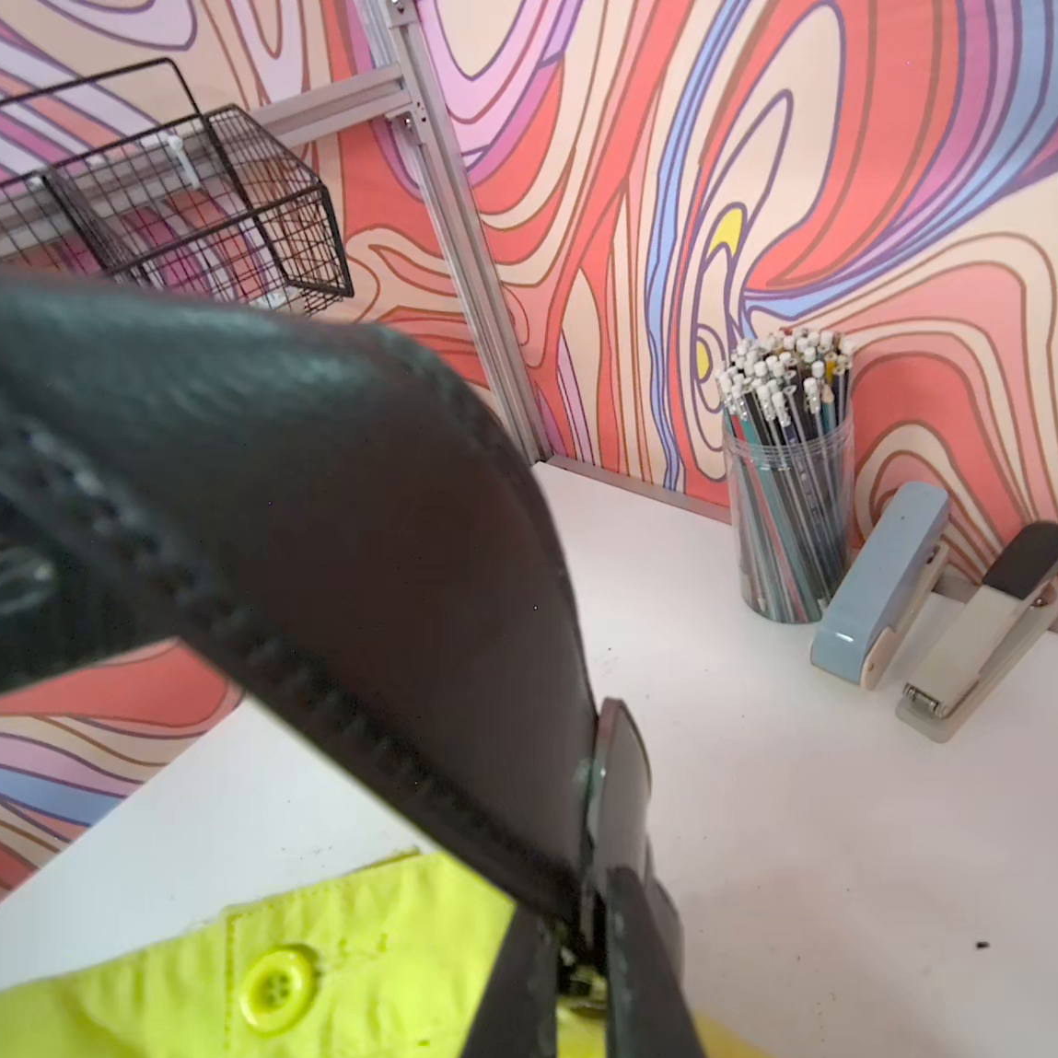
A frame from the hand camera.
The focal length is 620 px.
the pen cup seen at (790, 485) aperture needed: 8.0 cm
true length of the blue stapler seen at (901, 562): 15.2 cm
